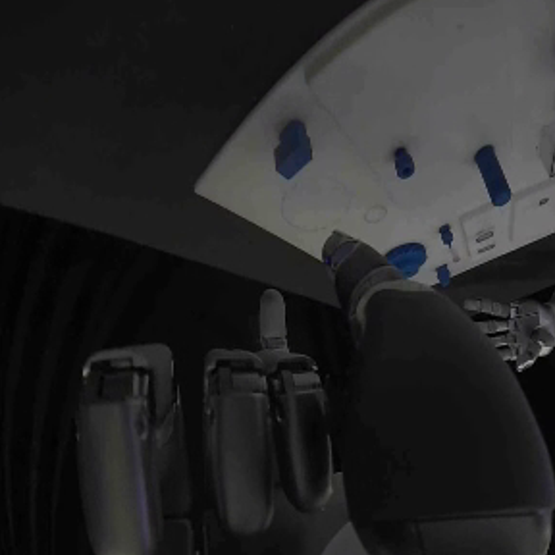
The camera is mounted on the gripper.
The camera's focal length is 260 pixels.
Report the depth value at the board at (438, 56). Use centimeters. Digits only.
10.5

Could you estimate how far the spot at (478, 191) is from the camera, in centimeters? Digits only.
20.7

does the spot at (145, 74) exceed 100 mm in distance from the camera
Yes.

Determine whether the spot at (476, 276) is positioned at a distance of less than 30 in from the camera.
Yes.

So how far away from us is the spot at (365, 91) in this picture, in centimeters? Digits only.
12.8

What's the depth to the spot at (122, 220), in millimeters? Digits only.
229

